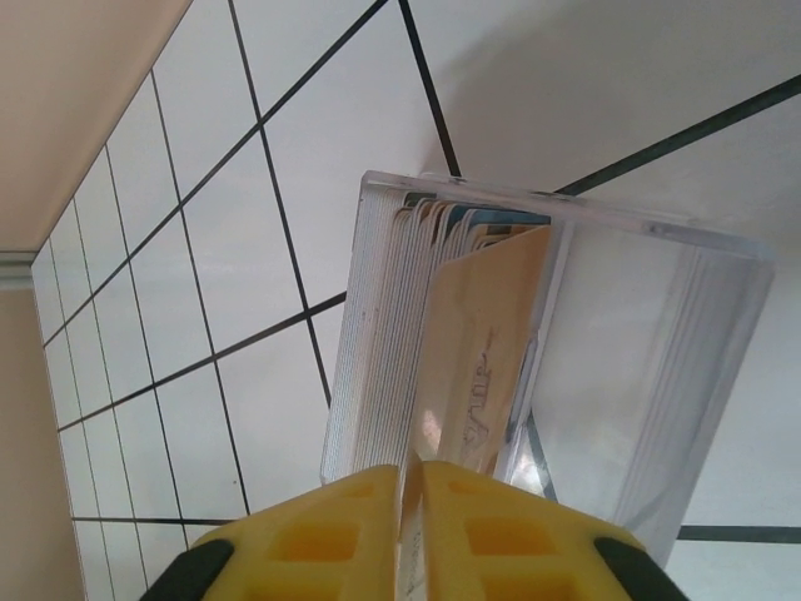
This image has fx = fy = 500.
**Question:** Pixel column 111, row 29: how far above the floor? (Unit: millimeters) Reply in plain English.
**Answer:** Pixel column 111, row 29 is 18 millimetres above the floor.

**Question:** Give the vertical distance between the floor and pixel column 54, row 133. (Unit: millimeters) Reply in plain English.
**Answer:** Relative to the floor, the height of pixel column 54, row 133 is 21 millimetres.

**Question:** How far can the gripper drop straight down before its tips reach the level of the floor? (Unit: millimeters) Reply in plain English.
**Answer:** The tool tip's height over the floor is 77 millimetres.

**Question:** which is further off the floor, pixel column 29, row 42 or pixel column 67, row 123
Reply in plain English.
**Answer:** Of pixel column 29, row 42 and pixel column 67, row 123, pixel column 29, row 42 is higher.

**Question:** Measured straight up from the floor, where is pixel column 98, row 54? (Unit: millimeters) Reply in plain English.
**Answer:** Measured up from the floor, pixel column 98, row 54 is at 18 millimetres.

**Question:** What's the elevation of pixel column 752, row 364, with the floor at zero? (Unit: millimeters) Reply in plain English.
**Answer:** Measured up from the floor, pixel column 752, row 364 is at 0 millimetres.

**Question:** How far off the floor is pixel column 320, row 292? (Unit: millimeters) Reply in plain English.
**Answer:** Relative to the floor, the height of pixel column 320, row 292 is 0 millimetres.

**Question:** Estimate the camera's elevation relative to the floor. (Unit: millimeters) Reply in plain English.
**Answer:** The camera is 145 millimetres above the floor.

